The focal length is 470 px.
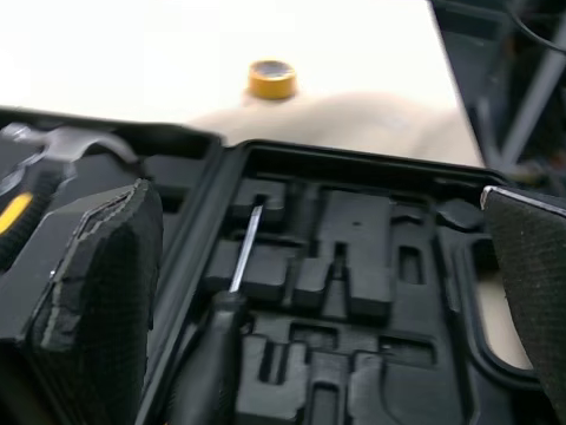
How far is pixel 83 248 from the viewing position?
0.064m

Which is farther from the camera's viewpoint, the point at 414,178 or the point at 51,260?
the point at 414,178

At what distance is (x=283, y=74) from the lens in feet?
1.382

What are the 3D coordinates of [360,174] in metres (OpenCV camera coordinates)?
(0.051, -0.025, 0.307)

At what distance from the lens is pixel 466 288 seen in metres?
0.235

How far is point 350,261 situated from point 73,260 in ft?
0.658

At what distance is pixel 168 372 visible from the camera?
0.641 feet

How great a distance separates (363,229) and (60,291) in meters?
0.225

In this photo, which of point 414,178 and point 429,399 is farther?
point 414,178

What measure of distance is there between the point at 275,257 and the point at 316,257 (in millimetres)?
23

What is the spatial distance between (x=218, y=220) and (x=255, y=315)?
0.060 m

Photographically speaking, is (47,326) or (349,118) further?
(349,118)

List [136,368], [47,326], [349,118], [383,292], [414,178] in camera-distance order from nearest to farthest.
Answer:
1. [47,326]
2. [136,368]
3. [383,292]
4. [414,178]
5. [349,118]

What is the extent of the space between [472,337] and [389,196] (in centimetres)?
11.9

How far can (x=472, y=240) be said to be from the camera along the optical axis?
0.844 ft

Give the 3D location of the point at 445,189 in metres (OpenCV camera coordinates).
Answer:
(0.107, -0.015, 0.303)

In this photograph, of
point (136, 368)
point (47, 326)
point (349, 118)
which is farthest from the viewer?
point (349, 118)

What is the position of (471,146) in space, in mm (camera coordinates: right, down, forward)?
(154, -53, 377)

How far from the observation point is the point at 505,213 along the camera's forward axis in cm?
9.1

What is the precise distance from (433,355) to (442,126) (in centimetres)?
23.6

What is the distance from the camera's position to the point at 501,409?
189 millimetres

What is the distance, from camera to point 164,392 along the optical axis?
0.191 meters

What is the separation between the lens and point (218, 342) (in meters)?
0.203
